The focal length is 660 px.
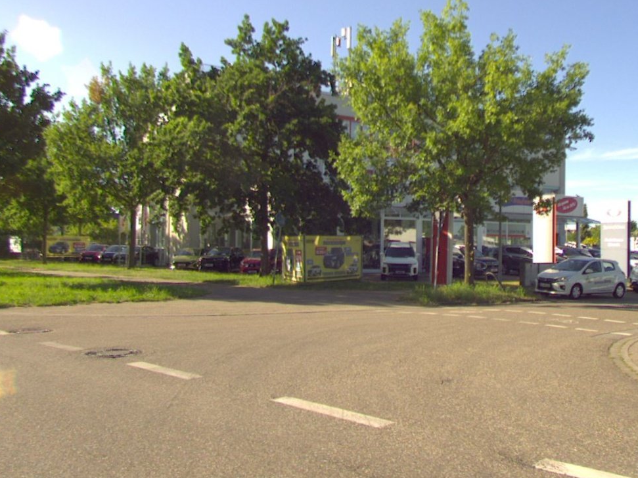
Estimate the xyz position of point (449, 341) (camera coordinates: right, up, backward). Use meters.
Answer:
(2.36, -1.80, -11.66)

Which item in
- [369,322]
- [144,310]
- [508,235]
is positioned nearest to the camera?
[369,322]

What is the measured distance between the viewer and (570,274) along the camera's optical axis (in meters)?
23.2

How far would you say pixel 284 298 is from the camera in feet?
72.1

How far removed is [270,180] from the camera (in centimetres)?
2606

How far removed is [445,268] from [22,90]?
59.7ft

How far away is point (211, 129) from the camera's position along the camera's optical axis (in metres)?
26.4

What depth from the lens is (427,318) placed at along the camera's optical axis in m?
15.8

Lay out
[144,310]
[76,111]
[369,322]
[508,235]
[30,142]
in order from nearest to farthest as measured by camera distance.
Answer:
[369,322]
[144,310]
[30,142]
[76,111]
[508,235]

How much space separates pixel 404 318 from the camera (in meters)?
16.0

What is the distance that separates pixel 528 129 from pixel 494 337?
869 centimetres

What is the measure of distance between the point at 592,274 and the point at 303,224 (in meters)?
11.4

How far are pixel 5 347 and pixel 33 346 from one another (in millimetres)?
390

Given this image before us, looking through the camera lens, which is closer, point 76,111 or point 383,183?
point 383,183

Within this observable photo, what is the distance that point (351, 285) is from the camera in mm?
25082

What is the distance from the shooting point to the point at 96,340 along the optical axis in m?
11.6

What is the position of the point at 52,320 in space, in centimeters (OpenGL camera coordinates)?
(-612, -182, -1573)

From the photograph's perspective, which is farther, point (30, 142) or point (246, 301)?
point (30, 142)

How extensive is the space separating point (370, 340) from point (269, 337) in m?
1.81

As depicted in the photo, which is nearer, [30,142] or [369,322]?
[369,322]

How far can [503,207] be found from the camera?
80.3ft

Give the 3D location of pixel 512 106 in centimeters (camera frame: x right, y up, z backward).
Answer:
(579, 387, -1915)

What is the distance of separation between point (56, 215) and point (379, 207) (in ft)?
99.1
